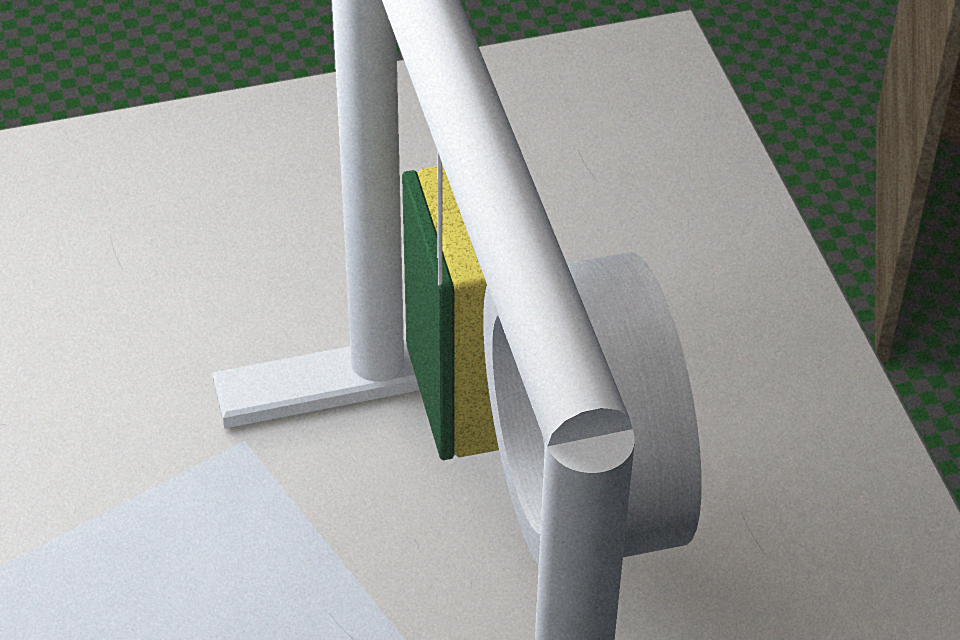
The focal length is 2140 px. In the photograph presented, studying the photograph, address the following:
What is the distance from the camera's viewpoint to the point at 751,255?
1122 mm

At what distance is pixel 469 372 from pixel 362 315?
0.502 feet

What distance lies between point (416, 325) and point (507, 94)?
0.325 m

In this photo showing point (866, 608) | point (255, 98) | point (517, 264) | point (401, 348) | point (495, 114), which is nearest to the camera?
point (517, 264)

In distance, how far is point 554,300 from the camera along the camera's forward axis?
0.646 meters

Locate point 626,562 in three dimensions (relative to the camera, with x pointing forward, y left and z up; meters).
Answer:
(0.988, -0.068, -0.112)

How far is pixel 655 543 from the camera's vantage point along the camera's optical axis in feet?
2.338

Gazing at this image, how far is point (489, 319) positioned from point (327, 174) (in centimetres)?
42.6

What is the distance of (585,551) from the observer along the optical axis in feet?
2.120

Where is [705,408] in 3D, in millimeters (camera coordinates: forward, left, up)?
(1051, -111, -44)

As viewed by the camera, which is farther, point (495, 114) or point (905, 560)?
point (905, 560)

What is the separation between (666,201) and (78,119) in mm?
329

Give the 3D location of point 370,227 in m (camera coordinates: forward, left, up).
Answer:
(0.966, 0.049, 0.042)

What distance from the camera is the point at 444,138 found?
703mm

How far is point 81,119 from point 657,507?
0.592 metres

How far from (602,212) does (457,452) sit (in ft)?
0.895

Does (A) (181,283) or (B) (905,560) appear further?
(A) (181,283)

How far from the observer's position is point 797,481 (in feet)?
3.351

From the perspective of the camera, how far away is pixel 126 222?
1.134 metres

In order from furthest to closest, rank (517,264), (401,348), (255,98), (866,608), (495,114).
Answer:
(255,98), (401,348), (866,608), (495,114), (517,264)

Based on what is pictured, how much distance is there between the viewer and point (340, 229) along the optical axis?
1.132 meters

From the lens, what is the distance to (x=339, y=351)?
1058mm

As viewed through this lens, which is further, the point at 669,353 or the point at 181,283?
the point at 181,283
